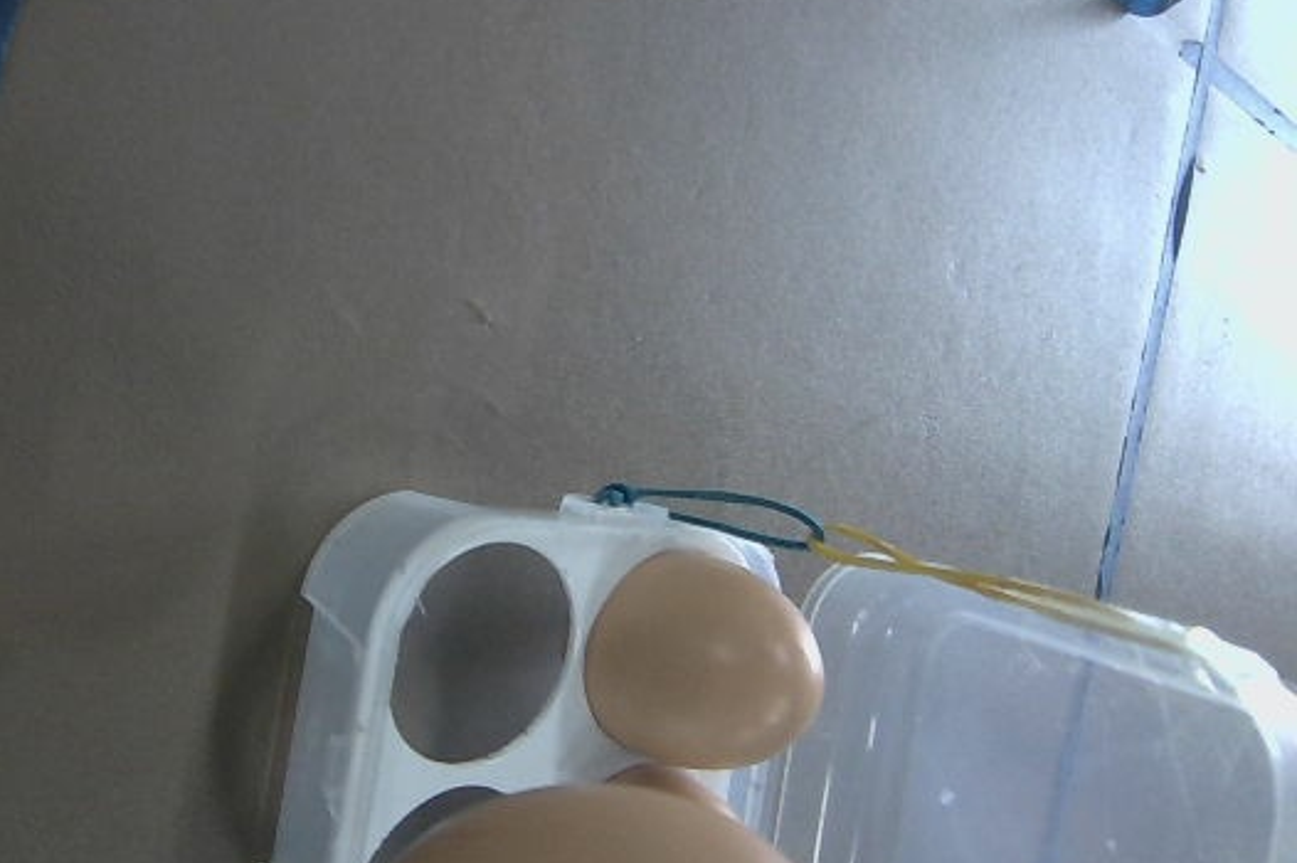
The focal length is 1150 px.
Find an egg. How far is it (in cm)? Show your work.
Position in the image: (701, 659)
Edges: (598, 614), (810, 720)
Span in pixels = √((810 - 598)² + (720 - 614)²) = 237 px
Actual span ≈ 4.6 cm
Depth = focal length × actual span / span in pixels = 1150 × 4.6 / 237 = 22.3 cm
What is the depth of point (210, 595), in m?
0.21
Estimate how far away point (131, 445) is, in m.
0.20
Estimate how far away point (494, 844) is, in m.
0.14
